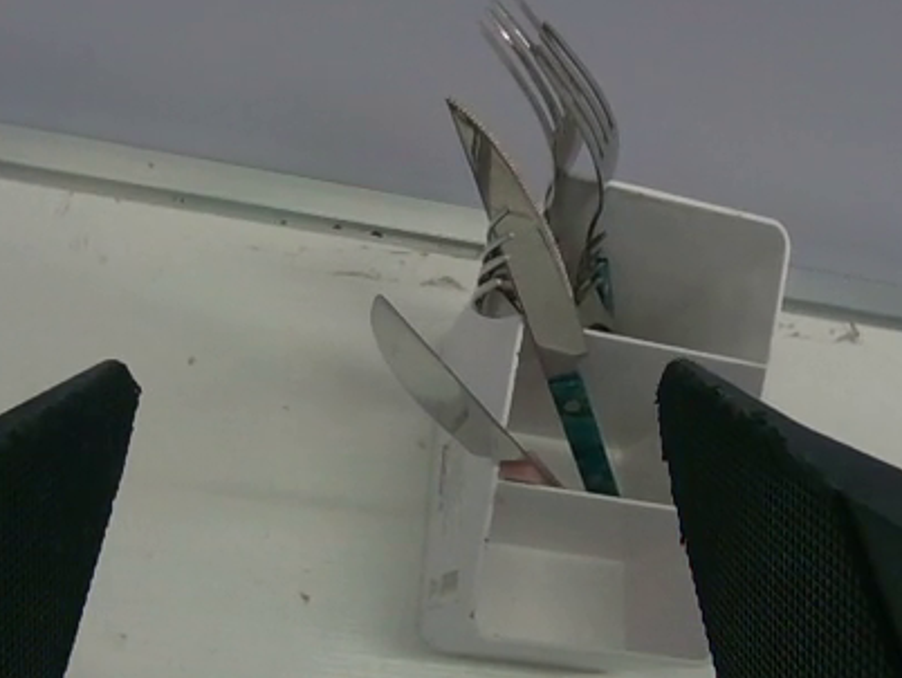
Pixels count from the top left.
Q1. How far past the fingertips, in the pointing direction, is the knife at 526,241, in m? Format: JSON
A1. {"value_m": 0.107}

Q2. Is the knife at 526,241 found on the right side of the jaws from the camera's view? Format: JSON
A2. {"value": true}

